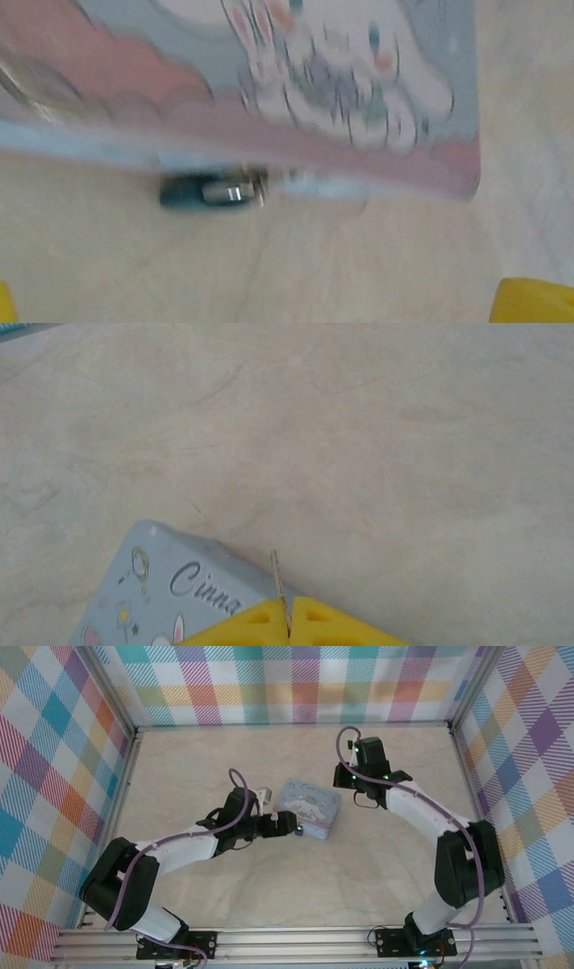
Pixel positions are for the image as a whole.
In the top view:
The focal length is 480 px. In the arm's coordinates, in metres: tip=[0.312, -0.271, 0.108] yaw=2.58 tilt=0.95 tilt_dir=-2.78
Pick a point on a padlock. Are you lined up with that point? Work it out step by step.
Padlock: pixel (213, 189)
Where the gripper would land, going straight down: (84, 284)
Gap right in the picture ≈ 0.029 m
Gap up in the picture ≈ 0.030 m
Picture right, in the arm's axes = (cos(yaw), sin(yaw)) = (cos(2.58), sin(2.58)) = (-0.846, 0.533)
Picture up, in the arm's axes = (-sin(yaw), cos(yaw)) = (-0.533, -0.846)
Move = gap right × picture right + gap up × picture up = 0.029 × (-0.846, 0.533) + 0.030 × (-0.533, -0.846) = (-0.041, -0.010) m
New position = tip + move = (0.312, -0.271) + (-0.041, -0.010) = (0.271, -0.281) m
Length of the move = √((-0.041)² + (-0.010)²) = 0.042 m
Lined up (within 0.02 m)? 0.042 ≥ 0.02, so no
